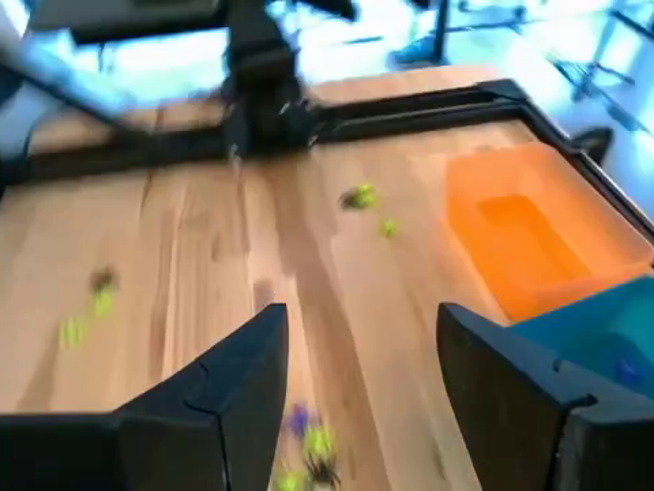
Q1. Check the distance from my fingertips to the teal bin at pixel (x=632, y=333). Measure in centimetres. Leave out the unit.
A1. 38.7

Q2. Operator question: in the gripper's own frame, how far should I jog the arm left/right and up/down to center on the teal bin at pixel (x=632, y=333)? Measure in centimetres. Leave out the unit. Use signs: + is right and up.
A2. [26.0, -15.5]

